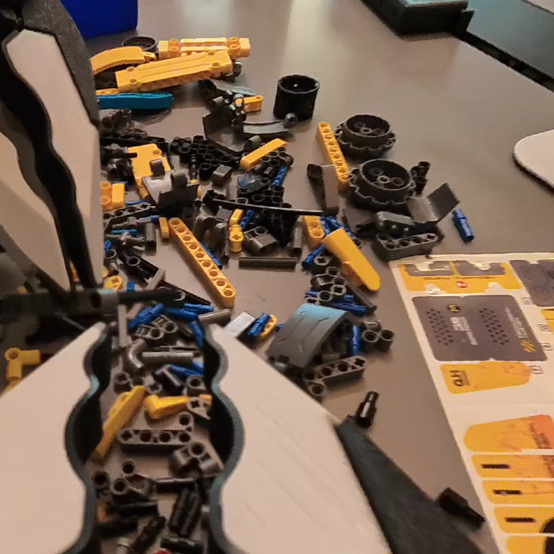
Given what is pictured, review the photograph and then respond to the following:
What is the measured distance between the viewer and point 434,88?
45.3cm

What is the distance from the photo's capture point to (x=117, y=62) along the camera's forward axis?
0.398 meters

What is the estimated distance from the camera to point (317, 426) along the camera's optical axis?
95 millimetres

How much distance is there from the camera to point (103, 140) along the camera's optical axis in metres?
0.342

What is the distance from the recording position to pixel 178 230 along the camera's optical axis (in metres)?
0.279

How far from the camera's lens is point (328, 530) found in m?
0.071

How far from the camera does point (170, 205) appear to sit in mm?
289

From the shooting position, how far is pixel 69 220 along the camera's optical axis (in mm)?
160

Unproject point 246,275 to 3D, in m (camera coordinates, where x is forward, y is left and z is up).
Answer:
(0.271, 0.021, -0.001)

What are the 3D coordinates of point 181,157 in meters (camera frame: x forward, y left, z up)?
(0.340, 0.071, 0.079)

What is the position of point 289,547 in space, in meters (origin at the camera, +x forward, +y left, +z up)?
(0.067, -0.002, -0.040)

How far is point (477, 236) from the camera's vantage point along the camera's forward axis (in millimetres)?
319
